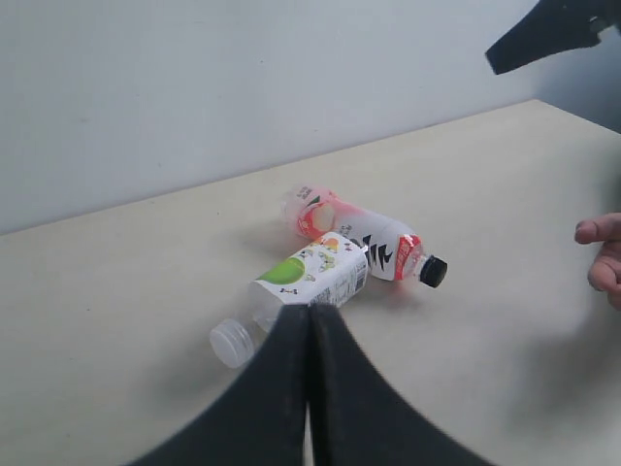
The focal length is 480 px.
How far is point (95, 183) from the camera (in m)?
0.612
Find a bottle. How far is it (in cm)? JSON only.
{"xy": [326, 272], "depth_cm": 45.8}
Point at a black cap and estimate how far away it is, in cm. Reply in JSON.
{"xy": [434, 269], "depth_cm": 49.9}
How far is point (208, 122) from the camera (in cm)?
64.5
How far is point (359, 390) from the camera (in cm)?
7.8
